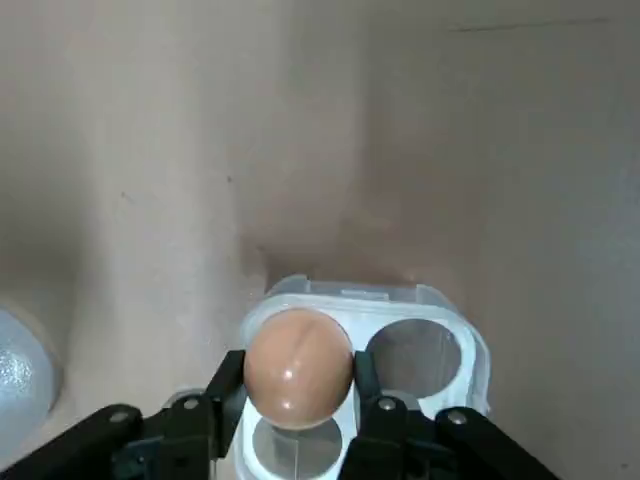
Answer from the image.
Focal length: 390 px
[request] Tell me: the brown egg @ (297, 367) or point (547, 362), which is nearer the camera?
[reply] the brown egg @ (297, 367)
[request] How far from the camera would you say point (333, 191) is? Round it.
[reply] approx. 18 centimetres
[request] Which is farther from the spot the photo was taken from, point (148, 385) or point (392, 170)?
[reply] point (148, 385)
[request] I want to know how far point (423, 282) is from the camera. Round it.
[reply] approx. 19 centimetres
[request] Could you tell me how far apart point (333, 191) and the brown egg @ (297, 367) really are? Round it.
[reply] approx. 8 centimetres
